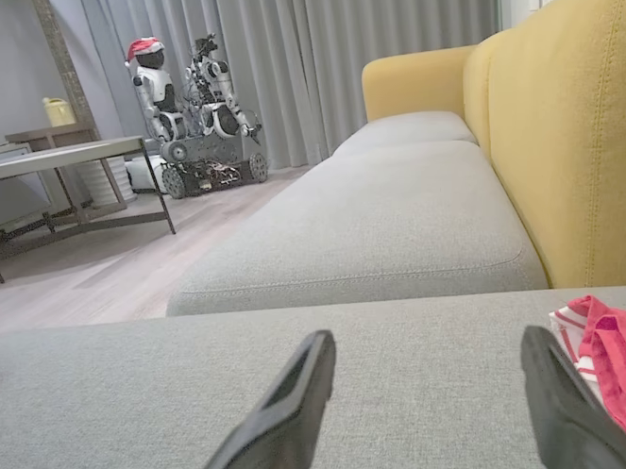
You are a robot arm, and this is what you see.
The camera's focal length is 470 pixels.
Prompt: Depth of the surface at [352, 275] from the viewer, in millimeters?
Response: The surface at [352, 275] sits about 640 mm away.

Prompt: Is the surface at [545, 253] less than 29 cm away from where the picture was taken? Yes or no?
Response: No.

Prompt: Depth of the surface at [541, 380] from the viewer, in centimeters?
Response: Approximately 7.9 cm.

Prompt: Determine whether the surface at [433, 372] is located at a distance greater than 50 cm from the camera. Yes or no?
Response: No.

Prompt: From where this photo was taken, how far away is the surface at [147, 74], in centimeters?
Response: It's 378.9 cm away.

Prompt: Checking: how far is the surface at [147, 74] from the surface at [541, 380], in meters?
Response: It's about 4.048 m.

